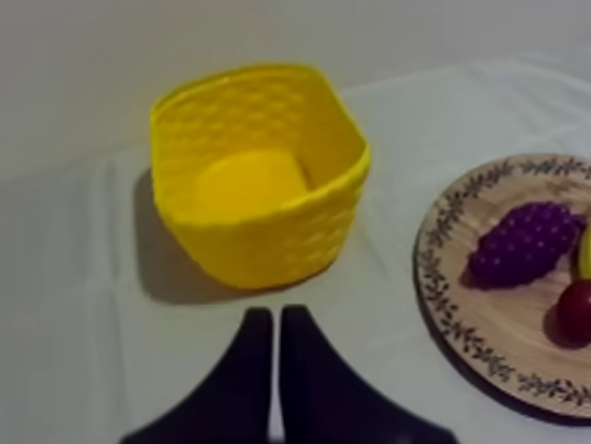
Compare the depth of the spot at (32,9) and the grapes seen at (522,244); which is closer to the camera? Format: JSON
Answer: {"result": "grapes seen at (522,244)"}
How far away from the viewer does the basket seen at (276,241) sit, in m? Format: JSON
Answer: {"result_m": 0.446}
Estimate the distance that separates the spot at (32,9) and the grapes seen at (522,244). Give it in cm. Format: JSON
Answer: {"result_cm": 58.7}
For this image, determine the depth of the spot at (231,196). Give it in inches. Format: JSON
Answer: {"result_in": 23.7}
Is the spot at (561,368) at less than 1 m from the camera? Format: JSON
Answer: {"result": true}
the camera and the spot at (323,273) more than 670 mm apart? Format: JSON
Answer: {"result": false}
